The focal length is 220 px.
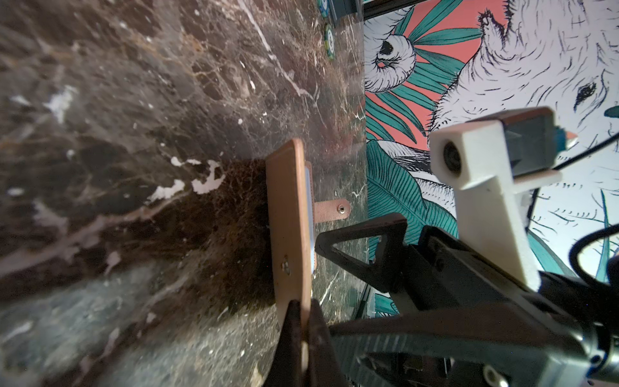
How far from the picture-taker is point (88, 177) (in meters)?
0.068

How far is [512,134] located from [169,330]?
0.576 feet

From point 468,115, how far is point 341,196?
48.1 centimetres

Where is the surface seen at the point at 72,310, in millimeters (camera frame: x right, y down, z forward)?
(-69, 34, 64)

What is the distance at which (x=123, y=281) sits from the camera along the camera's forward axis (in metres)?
0.076

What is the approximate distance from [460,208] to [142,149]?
17.7 cm

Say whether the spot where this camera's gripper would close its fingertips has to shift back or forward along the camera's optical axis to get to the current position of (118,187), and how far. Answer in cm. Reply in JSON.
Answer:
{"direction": "back", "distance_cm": 1.9}

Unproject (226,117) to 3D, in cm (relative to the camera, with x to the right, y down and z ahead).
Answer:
(-4.3, -3.7, 12.3)

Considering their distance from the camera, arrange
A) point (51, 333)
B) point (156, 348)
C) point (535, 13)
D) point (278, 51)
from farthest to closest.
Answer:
point (535, 13) > point (278, 51) > point (156, 348) > point (51, 333)

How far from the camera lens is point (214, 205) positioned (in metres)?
0.113

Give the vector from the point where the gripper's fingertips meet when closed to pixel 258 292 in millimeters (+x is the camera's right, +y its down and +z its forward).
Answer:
(-29, 15, 50)

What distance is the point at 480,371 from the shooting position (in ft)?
0.283

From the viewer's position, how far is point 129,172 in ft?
0.256

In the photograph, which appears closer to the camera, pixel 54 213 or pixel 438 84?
pixel 54 213

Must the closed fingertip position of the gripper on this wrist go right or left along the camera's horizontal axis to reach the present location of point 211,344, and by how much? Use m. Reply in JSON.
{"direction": "left", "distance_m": 0.045}

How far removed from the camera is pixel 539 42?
51.7cm

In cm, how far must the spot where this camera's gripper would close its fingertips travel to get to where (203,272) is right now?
5.0

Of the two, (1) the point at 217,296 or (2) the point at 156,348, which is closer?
(2) the point at 156,348

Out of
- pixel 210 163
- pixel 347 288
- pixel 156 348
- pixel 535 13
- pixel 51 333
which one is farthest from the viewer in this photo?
pixel 535 13

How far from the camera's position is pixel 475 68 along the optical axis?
56.9cm

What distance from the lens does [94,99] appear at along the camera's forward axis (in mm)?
70

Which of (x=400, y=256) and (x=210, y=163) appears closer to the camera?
(x=210, y=163)

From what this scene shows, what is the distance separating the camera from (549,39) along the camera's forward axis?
0.510 meters

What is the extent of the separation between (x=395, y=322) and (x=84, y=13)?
0.152 m

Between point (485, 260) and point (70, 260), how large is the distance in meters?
0.193

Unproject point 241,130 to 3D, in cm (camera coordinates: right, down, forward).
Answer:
(-3.8, -3.2, 13.4)

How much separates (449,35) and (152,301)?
0.806m
